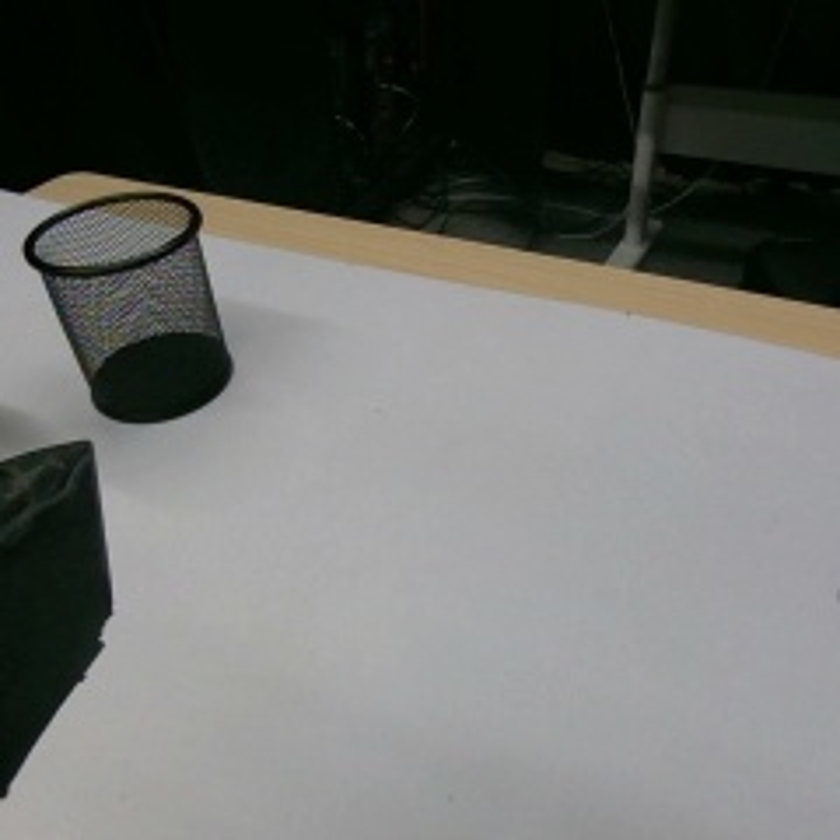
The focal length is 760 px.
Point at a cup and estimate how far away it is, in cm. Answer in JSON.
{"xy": [127, 306], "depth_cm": 37.4}
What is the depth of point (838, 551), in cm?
32.3
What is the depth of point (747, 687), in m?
0.279
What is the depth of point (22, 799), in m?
0.265
